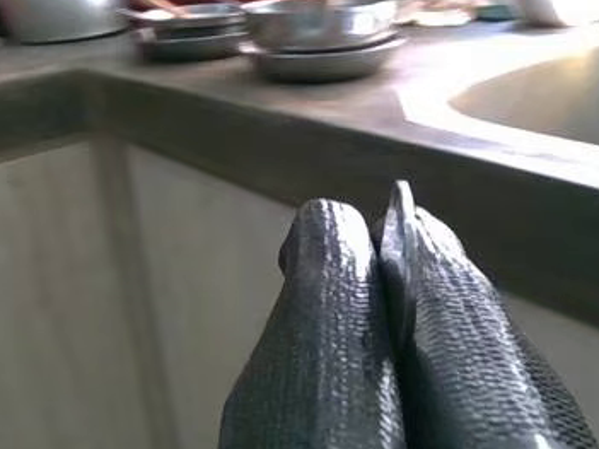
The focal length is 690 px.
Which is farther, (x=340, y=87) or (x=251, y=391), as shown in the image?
(x=340, y=87)

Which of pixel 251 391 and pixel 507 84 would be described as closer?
pixel 251 391

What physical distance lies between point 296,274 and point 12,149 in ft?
2.541

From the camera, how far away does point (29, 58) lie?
2.835ft

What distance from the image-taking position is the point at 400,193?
92 mm

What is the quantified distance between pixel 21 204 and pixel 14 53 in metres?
0.233

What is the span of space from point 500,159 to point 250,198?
0.297 meters

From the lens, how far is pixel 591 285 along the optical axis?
0.376 m

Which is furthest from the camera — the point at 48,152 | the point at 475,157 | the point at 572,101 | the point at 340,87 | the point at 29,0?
the point at 29,0

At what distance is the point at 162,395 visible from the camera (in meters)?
0.983

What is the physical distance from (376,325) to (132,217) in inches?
32.46

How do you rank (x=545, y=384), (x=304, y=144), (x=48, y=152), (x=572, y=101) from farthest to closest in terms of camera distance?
(x=48, y=152) > (x=572, y=101) > (x=304, y=144) > (x=545, y=384)

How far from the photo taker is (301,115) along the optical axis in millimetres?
521

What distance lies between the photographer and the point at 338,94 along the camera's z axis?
1.878 ft

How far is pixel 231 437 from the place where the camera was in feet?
0.206

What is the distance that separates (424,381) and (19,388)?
0.889 metres

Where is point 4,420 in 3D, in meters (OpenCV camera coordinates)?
(-0.358, 0.236, 0.861)

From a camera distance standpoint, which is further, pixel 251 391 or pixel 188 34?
pixel 188 34

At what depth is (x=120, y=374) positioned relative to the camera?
0.945m

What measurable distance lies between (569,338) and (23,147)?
2.029ft

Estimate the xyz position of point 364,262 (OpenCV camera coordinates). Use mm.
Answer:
(7, 4, 79)

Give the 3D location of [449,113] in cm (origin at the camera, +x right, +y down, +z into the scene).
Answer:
(10.9, -8.1, 50.0)

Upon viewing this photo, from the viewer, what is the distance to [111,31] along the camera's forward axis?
101.3 cm
